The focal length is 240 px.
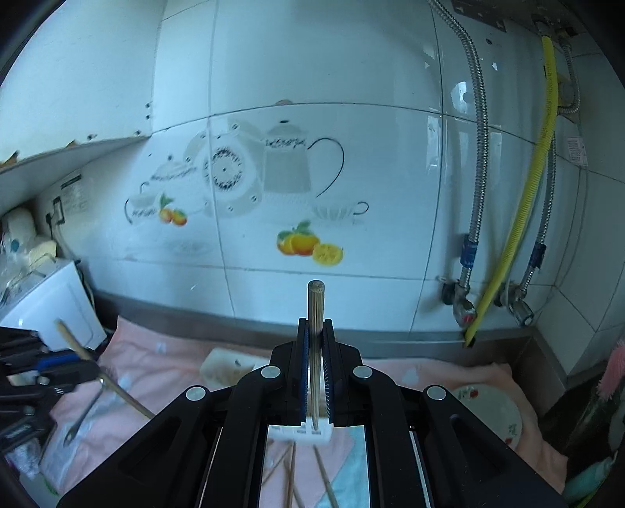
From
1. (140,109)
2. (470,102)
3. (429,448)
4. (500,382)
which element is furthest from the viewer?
(500,382)

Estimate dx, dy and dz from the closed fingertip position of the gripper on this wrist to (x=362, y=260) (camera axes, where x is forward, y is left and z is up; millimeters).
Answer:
(220, -74, 44)

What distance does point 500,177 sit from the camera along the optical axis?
25.4 cm

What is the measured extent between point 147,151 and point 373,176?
14.75 inches

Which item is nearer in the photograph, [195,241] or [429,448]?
[429,448]

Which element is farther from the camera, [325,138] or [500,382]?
[500,382]

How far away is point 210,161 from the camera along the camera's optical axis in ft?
1.02

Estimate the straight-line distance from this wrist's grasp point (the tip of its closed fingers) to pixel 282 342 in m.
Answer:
0.30

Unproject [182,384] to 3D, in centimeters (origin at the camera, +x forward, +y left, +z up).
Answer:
(40.0, 26.7, -24.4)

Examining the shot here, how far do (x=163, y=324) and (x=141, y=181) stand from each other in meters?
0.31

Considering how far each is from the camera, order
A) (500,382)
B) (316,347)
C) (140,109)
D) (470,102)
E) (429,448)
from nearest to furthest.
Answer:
(429,448), (316,347), (470,102), (140,109), (500,382)

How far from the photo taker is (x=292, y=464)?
0.908ft

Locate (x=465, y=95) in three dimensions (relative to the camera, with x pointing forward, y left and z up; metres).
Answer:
(0.215, -0.209, 0.233)

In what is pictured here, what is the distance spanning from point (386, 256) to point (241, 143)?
0.866 ft

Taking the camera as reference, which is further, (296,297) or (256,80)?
(296,297)

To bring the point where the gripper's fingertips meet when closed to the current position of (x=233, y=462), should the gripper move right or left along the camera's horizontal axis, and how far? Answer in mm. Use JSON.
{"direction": "left", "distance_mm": 19}

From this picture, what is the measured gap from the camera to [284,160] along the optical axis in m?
0.30

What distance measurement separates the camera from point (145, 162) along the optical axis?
12.64 inches

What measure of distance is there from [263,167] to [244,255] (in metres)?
0.14

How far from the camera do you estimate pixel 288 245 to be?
0.36 metres

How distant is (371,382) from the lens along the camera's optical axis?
2.93 inches

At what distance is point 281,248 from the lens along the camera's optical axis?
361 mm

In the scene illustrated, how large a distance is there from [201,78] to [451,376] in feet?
2.16

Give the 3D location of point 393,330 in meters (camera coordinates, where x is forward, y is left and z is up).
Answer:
(0.399, -0.145, -0.114)

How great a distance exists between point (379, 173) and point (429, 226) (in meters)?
0.10

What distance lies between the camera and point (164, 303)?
1.515ft

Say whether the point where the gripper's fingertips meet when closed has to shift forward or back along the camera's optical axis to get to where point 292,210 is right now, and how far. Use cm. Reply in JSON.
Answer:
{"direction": "forward", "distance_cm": 20.1}
